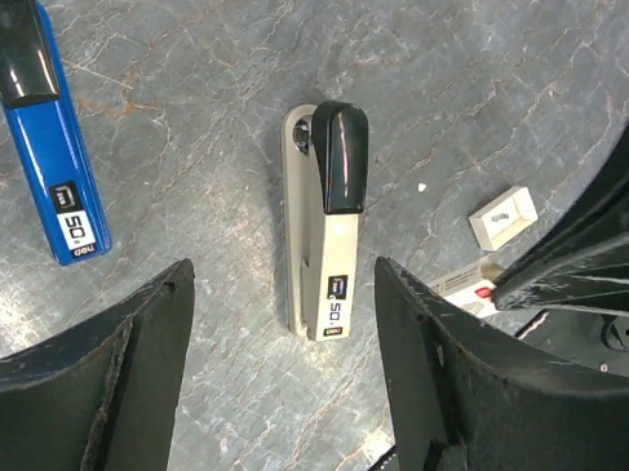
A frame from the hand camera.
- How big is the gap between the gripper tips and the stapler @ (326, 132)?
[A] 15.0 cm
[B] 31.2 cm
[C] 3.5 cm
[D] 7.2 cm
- A
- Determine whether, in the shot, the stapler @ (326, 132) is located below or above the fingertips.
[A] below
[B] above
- B
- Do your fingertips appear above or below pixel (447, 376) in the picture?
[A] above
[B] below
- A
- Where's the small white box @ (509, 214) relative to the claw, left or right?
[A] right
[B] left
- A
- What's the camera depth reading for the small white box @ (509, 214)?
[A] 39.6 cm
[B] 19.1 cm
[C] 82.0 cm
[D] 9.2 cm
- A
